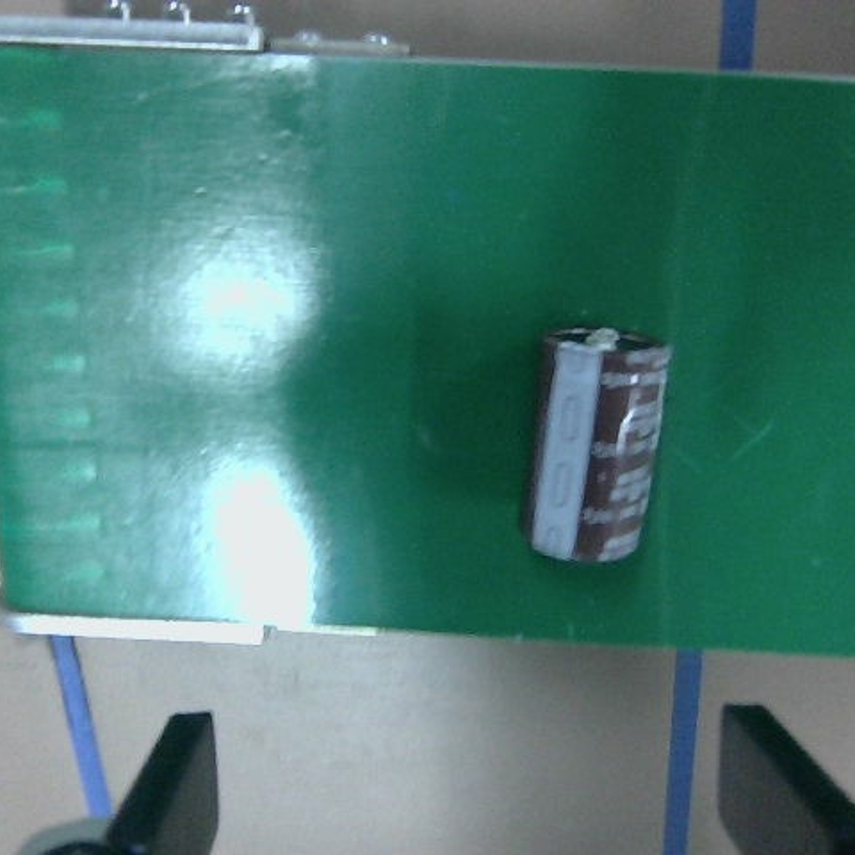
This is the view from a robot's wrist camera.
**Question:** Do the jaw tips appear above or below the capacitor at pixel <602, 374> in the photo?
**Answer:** Below

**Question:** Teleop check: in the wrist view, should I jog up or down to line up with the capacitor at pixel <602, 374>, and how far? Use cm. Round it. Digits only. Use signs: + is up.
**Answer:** 7

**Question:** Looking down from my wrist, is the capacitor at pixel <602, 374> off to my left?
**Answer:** No

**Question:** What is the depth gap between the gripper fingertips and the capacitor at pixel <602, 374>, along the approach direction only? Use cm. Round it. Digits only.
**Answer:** 4

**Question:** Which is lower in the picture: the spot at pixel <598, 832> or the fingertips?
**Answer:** The spot at pixel <598, 832>

